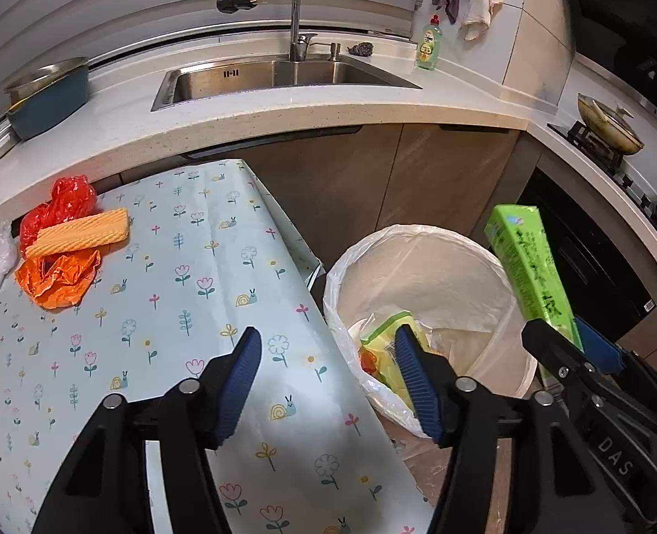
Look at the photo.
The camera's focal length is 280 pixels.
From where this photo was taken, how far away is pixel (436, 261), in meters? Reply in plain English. From the viewpoint of this photo, pixel (436, 261) is 0.366 m away.
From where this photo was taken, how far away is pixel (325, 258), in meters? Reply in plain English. From the viewpoint of this photo, pixel (325, 258) is 0.702 m away.
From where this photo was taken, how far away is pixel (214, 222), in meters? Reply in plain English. From the viewpoint of this photo, pixel (214, 222) is 0.285 m away.
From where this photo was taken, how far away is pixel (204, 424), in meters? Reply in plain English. From the viewpoint of this photo, pixel (204, 424) is 0.065 m away.
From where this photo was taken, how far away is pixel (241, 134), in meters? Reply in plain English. From the viewpoint of this photo, pixel (241, 134) is 0.357 m away.
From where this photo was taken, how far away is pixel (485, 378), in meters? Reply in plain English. From the viewpoint of this photo, pixel (485, 378) is 0.312 m away.
